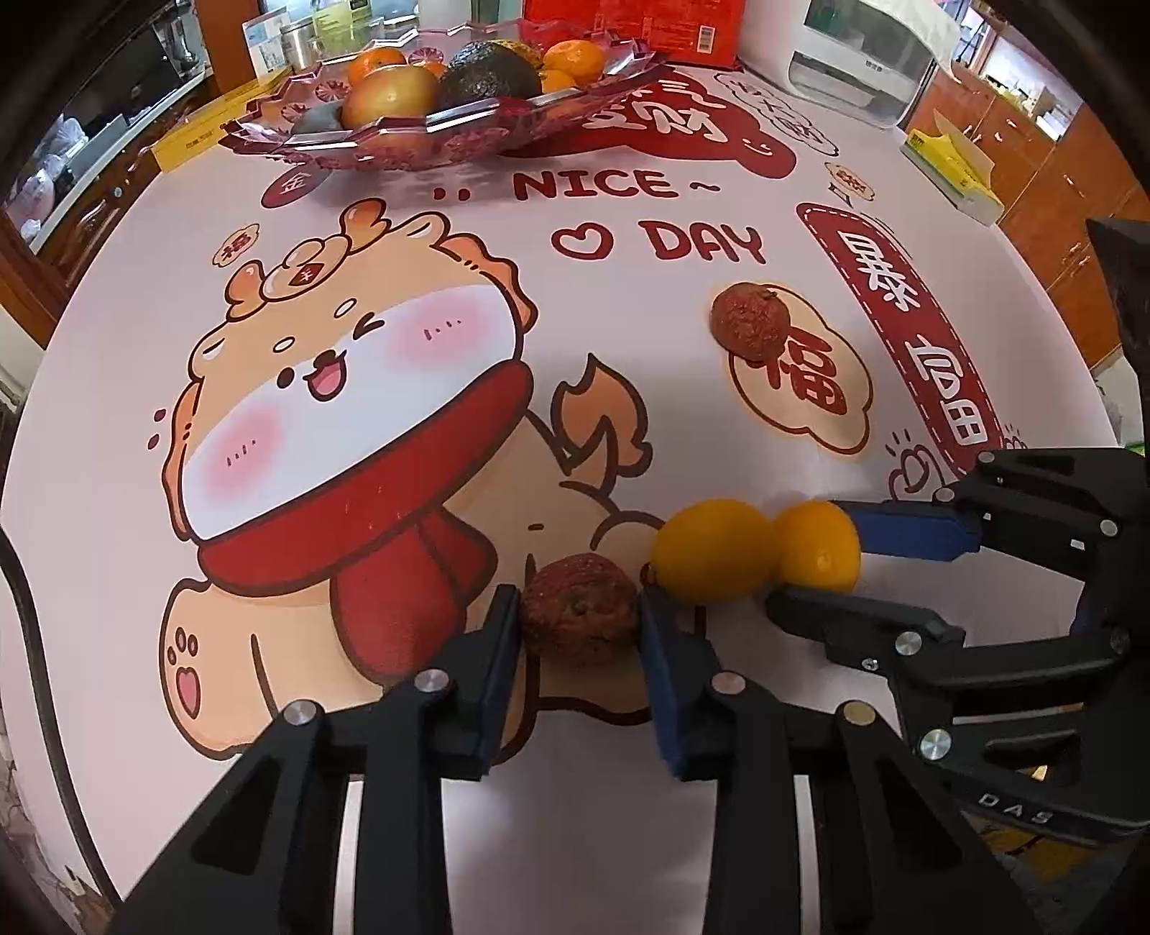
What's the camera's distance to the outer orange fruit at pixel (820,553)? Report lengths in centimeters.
11.4 cm
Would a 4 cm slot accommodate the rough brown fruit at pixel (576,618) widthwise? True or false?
true
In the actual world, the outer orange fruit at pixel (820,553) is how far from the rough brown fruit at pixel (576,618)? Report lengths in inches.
2.9 in
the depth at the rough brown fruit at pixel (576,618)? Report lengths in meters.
0.107 m
